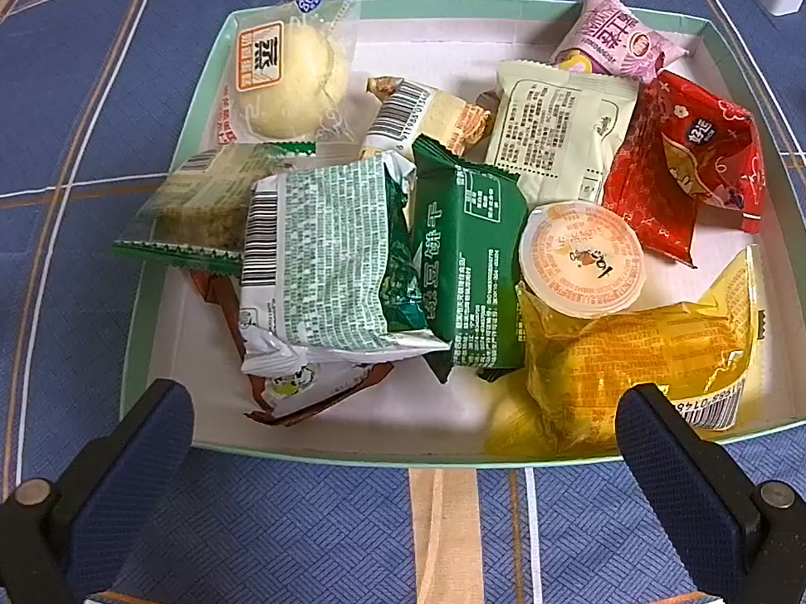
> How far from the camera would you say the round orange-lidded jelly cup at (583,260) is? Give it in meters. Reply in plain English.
The range from the camera to the round orange-lidded jelly cup at (583,260) is 0.172 meters.
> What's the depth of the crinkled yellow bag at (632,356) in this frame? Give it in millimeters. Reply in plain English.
In camera coordinates, the crinkled yellow bag at (632,356) has a depth of 147 millimeters.
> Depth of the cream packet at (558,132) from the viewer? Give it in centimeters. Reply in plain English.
Measured from the camera, the cream packet at (558,132) is 20.1 centimeters away.
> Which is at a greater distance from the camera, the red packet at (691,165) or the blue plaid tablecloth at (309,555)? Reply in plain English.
Between the red packet at (691,165) and the blue plaid tablecloth at (309,555), the greater distance from the camera belongs to the red packet.
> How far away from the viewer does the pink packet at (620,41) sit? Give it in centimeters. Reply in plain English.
The pink packet at (620,41) has a depth from the camera of 22.0 centimeters.
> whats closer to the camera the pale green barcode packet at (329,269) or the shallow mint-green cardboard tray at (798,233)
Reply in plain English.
Comparing the pale green barcode packet at (329,269) and the shallow mint-green cardboard tray at (798,233), the smaller distance from the camera belongs to the pale green barcode packet.
